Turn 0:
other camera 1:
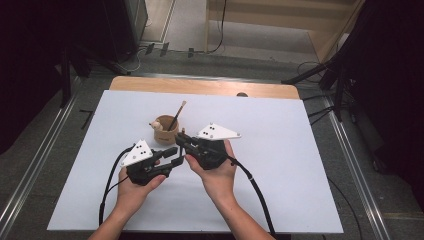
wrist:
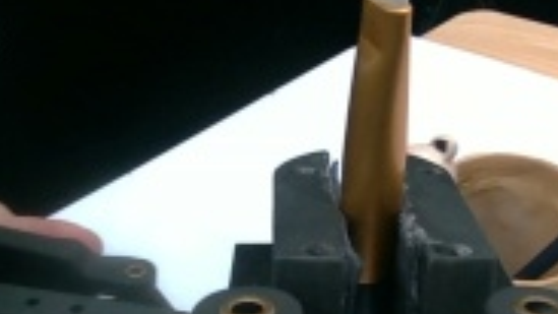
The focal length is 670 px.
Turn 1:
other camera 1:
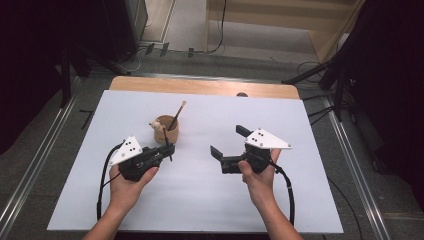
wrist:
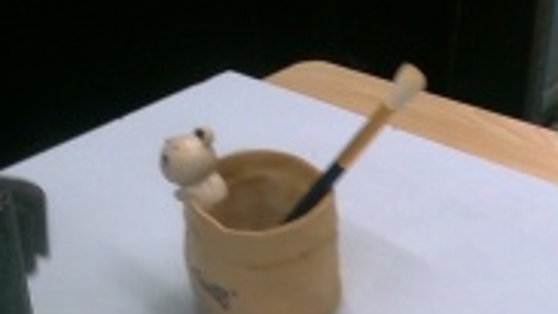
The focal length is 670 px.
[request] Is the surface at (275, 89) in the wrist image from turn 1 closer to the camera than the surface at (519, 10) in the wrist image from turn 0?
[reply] yes
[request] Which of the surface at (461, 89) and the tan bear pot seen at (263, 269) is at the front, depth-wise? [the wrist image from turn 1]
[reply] the tan bear pot seen at (263, 269)
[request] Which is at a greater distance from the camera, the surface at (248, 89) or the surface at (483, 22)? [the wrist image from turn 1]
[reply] the surface at (483, 22)
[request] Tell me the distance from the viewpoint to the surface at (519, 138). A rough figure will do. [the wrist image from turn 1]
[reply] 0.52 m
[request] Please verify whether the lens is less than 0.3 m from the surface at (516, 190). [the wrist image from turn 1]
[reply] no
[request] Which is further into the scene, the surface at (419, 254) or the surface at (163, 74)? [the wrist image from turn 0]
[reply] the surface at (163, 74)
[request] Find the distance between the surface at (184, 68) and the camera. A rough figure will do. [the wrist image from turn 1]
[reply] 1.35 m
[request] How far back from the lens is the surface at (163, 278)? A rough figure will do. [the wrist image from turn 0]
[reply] 0.36 m
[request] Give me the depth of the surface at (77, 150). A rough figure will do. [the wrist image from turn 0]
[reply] 1.05 m
